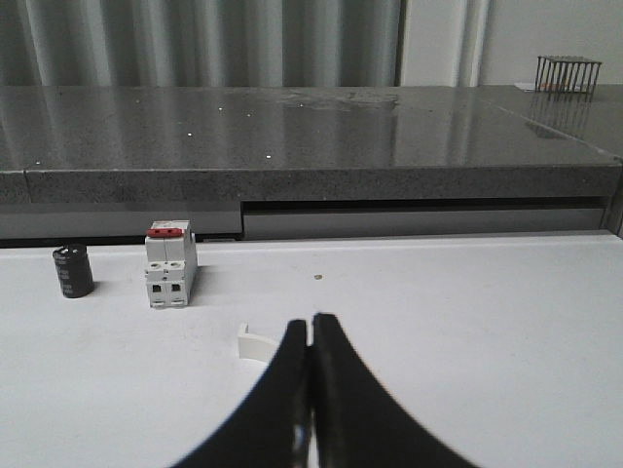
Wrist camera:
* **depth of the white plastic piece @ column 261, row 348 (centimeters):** 39
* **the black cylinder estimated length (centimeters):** 5
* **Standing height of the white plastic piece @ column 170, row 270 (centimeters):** 6
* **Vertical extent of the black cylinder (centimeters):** 5
